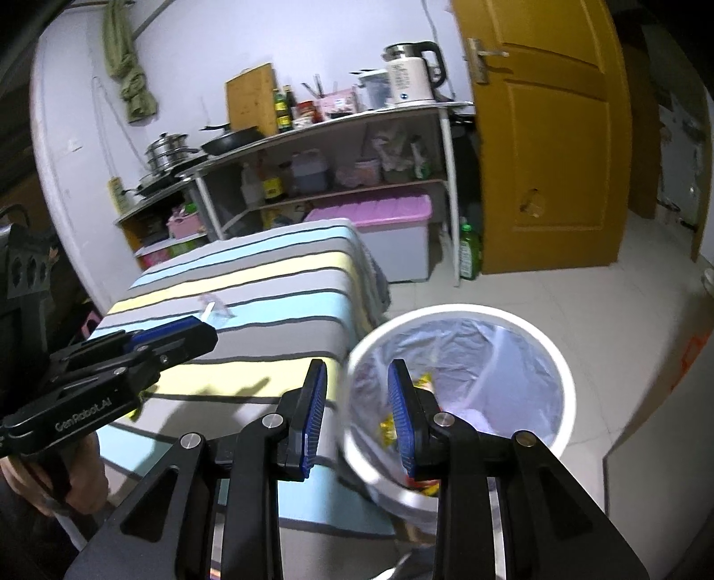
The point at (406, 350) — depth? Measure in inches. About 13.7 in.
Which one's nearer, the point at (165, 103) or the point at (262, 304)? The point at (262, 304) is the nearer one.
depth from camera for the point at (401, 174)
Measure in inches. It's about 43.6 in away.
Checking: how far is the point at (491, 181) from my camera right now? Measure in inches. I'd estimate 34.1 in.
